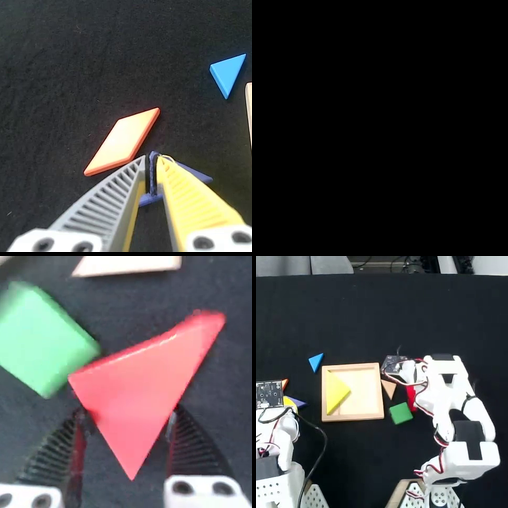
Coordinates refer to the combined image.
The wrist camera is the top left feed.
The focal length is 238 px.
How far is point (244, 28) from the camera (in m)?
0.230
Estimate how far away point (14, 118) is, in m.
0.213
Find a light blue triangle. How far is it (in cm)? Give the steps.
Position in the image: (227, 73)
Edge pixels: (210, 65), (237, 77)
Span in pixels = √((237 - 210)² + (77 - 65)²) = 30 px
Actual span ≈ 2.5 cm
Depth = focal length × actual span / span in pixels = 238 × 2.5 / 30 = 19.8 cm
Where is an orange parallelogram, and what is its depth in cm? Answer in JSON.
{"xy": [123, 139], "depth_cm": 18.6}
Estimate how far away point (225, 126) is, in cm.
18.8
